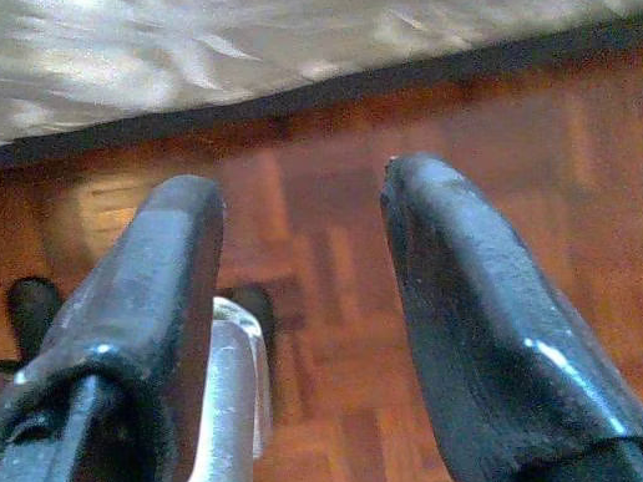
Prompt: How far back from the lens is the surface at (627,228)? Measure in inches.
Response: The depth is 28.1 inches.

Prompt: How far away from the viewer does the surface at (335,237) sit? Measure in inches.
Response: Around 26.8 inches.

Prompt: Quick one: depth of the surface at (633,183)? Measure in inches.
Response: About 28.0 inches from the camera.

Prompt: Tell me the distance between the camera and the surface at (442,338). Measure in inches.
Response: Roughly 2.9 inches.

Prompt: Which is farther away in this picture, the surface at (628,397) or the surface at (595,165)?
Response: The more distant is the surface at (595,165).

Prompt: I'm checking: the surface at (290,208) further than 14 inches from the camera?
Response: yes

Prompt: Estimate the real-world distance between the surface at (335,237) and the surface at (290,208). Measure in inches.
Response: 2.8 inches or so.

